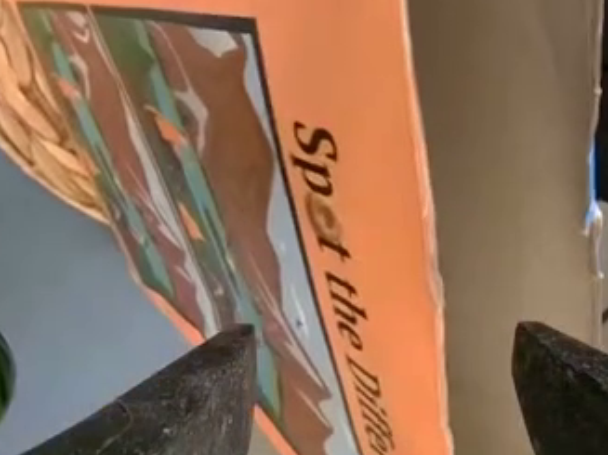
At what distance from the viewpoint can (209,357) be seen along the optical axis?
0.083m

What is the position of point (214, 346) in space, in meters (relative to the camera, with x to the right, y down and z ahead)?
(-0.013, 0.017, 0.089)

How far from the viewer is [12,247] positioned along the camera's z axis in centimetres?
36.8

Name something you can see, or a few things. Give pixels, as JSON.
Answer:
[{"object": "box", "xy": [356, 179]}]

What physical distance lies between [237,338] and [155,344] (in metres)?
0.369

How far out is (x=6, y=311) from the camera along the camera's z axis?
37.9 cm

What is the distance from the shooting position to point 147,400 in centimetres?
7.3

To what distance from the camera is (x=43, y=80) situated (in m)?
0.336

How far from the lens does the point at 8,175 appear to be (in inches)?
13.87

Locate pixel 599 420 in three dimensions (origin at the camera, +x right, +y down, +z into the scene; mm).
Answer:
(38, 25, 74)

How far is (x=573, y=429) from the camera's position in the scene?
0.081 m

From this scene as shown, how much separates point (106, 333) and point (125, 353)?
0.022m

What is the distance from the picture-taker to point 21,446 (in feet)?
1.358
